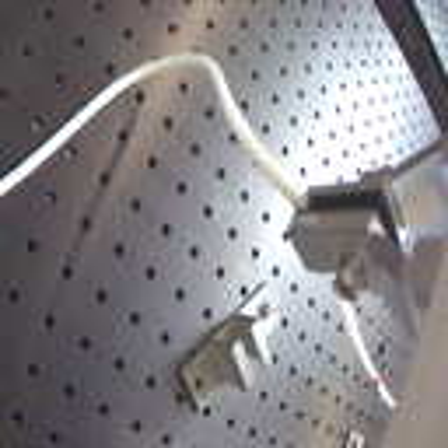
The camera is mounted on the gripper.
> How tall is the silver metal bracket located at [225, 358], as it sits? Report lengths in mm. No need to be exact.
29 mm.
